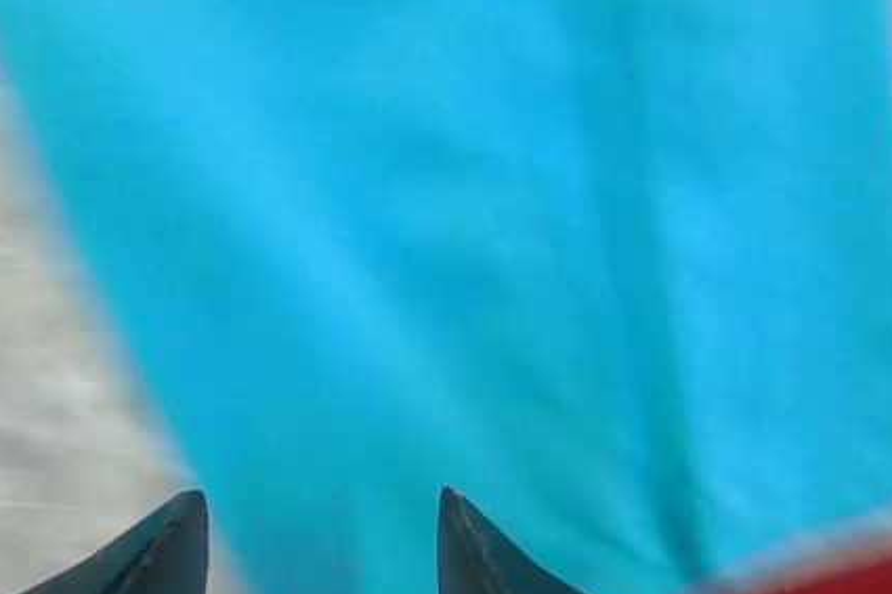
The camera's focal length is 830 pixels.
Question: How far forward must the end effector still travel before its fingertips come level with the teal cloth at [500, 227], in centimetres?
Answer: approx. 9.2 centimetres

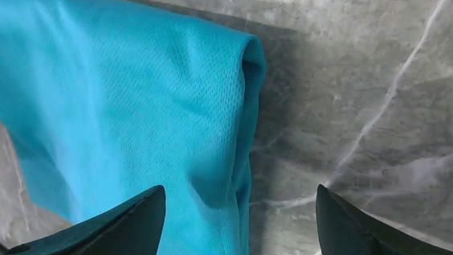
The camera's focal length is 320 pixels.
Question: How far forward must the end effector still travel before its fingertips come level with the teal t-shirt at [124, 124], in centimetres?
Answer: approx. 3.2 centimetres

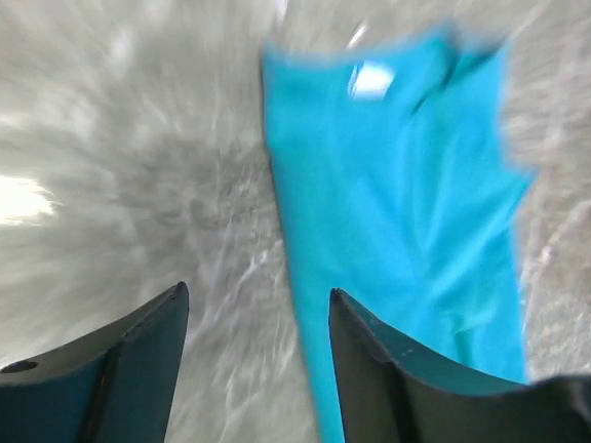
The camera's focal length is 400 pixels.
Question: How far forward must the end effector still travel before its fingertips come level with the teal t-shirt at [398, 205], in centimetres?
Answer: approx. 13.8 centimetres

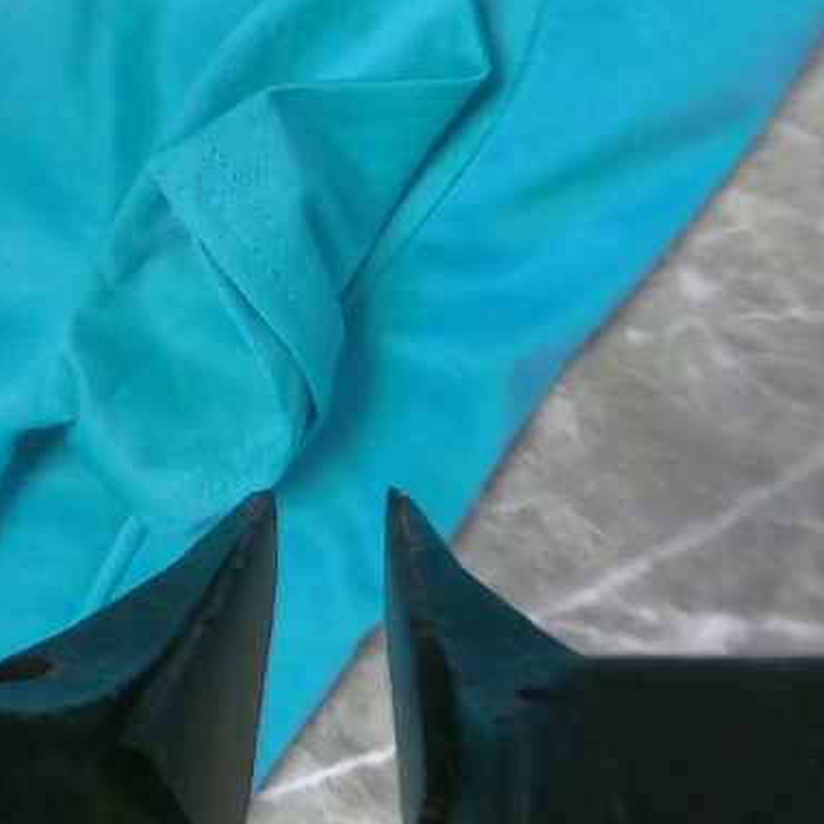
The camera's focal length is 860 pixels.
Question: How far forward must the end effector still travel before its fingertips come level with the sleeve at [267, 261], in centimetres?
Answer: approx. 7.4 centimetres

